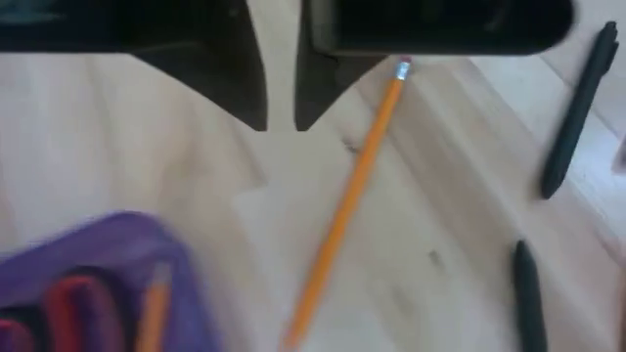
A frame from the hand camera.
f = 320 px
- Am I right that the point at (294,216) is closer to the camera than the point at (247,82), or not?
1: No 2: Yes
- 1
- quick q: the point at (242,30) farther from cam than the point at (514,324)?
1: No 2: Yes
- 1
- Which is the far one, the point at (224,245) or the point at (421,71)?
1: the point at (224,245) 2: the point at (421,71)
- 2
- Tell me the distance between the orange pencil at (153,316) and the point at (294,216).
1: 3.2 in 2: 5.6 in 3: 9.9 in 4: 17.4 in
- 1
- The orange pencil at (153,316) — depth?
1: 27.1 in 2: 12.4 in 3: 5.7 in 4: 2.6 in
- 3
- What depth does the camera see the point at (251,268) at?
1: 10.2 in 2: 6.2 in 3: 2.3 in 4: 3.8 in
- 2
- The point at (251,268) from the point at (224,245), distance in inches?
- 0.7 in.
